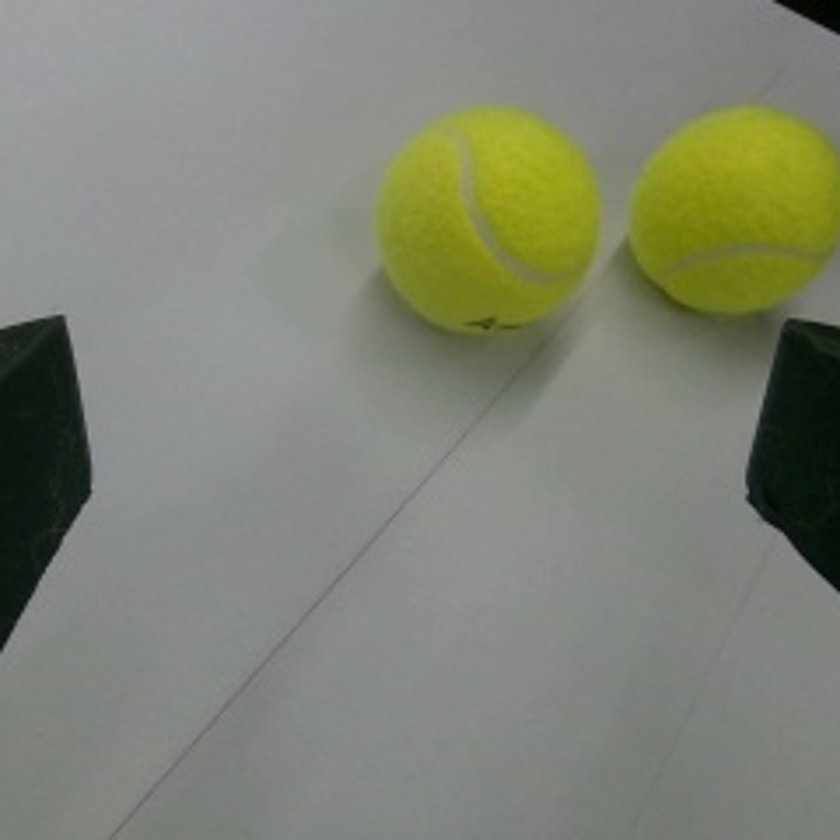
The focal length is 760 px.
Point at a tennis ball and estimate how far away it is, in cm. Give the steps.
Location: (491, 201)
Edges: (379, 220), (600, 220)
Span in pixels = 600 - 379 = 221 px
Real span ≈ 6.2 cm
Distance from the camera = focal length * real span / span in pixels = 760 * 6.2 / 221 = 21.3 cm
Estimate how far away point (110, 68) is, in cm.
29.0
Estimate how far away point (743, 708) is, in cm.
20.0
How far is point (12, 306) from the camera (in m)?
0.225
